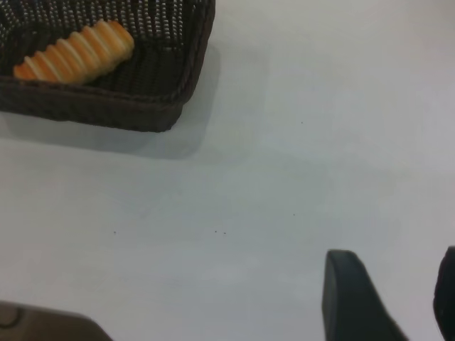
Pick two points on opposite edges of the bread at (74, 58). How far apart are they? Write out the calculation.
Real size ≈ 5.7 cm
Endpoints: (65, 39), (85, 81)
Apparent size = √((85 - 65)² + (81 - 39)²) = 47 px
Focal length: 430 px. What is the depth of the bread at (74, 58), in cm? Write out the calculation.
Distance = focal length × real size / apparent size = 430 × 5.7 / 47 = 52.1 cm
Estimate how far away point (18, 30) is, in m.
0.61
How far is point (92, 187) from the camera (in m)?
0.49
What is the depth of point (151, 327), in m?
0.41
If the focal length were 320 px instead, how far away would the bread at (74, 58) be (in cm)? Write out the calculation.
Distance = focal length × real size / apparent size = 320 × 5.7 / 47 = 38.8 cm
